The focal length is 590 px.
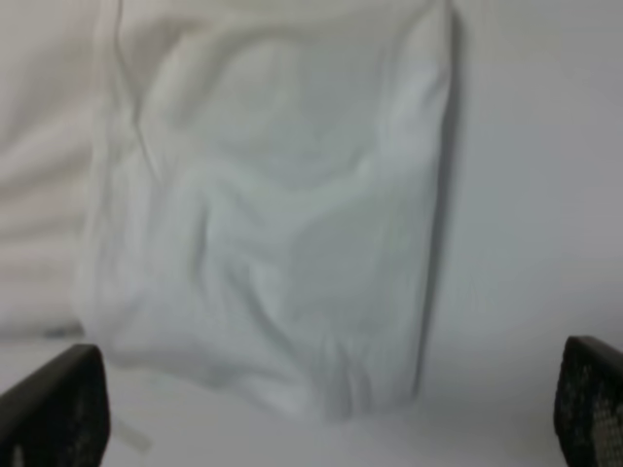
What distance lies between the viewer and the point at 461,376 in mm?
369

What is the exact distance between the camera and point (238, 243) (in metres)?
0.305

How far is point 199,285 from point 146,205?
49 millimetres

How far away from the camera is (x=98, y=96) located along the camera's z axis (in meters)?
0.312

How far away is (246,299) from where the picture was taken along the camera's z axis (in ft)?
0.995

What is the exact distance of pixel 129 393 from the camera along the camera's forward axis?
34.3cm

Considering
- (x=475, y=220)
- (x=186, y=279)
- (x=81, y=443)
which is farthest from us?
(x=475, y=220)

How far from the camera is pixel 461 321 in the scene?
363 millimetres

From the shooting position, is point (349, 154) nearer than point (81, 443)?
No

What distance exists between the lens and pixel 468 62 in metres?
0.340

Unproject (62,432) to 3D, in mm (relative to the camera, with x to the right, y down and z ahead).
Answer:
(-44, 35, 105)

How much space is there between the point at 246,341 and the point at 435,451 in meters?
0.154

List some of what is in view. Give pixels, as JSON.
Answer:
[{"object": "white fabric", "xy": [274, 224]}]

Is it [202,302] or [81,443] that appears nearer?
[81,443]

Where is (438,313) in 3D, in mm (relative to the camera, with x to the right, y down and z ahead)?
(76, 48, 360)

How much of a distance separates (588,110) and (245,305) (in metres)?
0.231

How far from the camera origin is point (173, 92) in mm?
306

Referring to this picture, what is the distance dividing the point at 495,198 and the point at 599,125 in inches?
2.97
